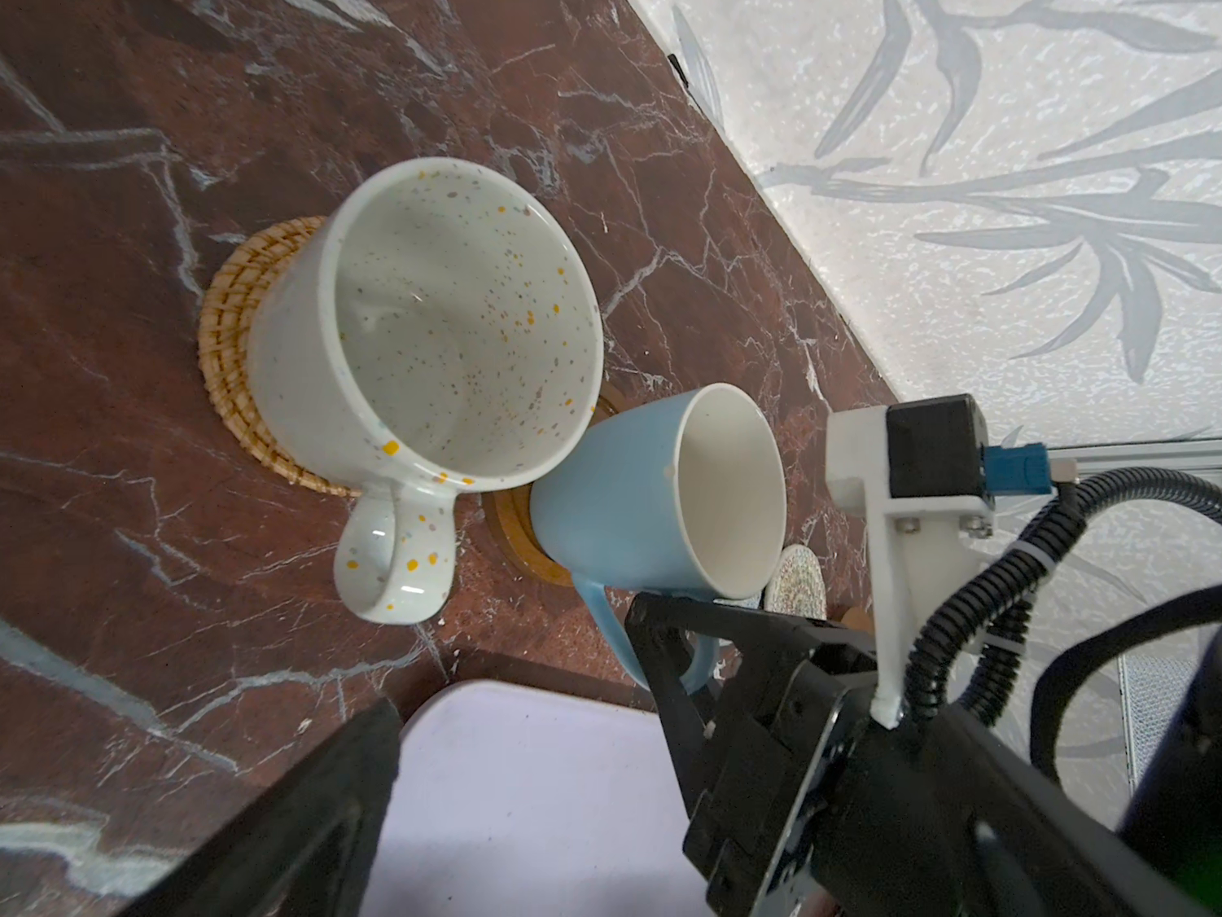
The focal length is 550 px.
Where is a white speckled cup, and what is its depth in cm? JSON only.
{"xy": [427, 331], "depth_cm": 23.5}
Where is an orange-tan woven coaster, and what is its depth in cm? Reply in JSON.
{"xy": [236, 291], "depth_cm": 19.6}
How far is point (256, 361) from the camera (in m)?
0.17
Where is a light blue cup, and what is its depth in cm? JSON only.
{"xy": [659, 511], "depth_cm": 20.3}
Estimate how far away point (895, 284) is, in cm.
61.7
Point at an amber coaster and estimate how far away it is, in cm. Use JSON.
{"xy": [508, 515], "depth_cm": 26.3}
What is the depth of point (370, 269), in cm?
21.4
